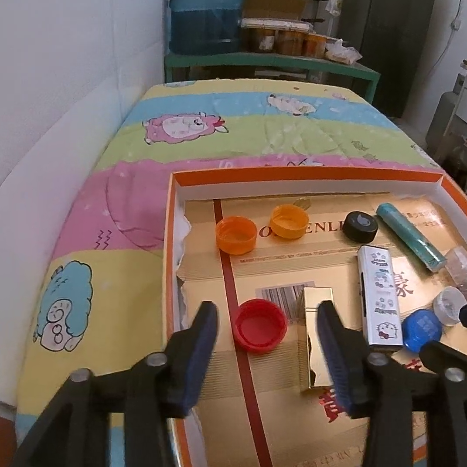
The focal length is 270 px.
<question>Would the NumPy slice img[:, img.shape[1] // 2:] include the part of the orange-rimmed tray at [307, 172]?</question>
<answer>yes</answer>
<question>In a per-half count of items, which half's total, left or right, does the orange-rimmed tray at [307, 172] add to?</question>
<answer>right</answer>
